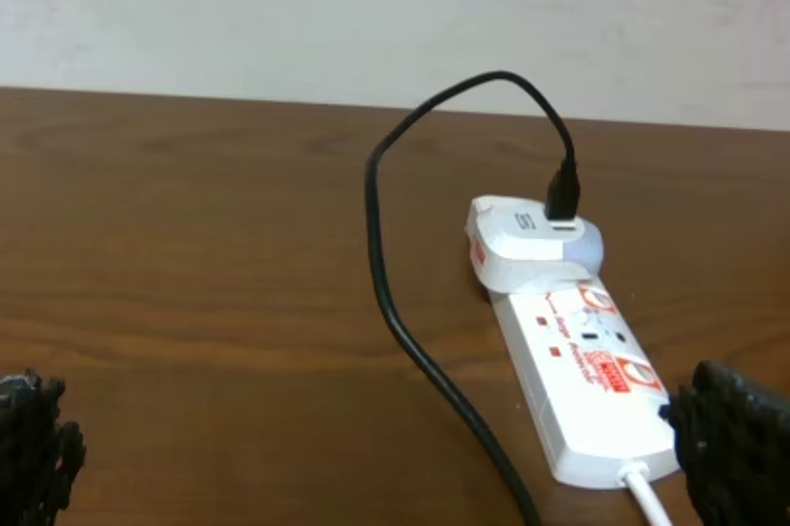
In this picture, how far from the camera is the white adapter @ column 592, row 386? In mm, please. A rough figure will do. Say it as you would aloud. two hundred ninety-three millimetres
What does the white adapter @ column 592, row 386 measure lengthwise? In mm, please. A rough figure will do. Say it as you would aloud. one hundred fifty-seven millimetres
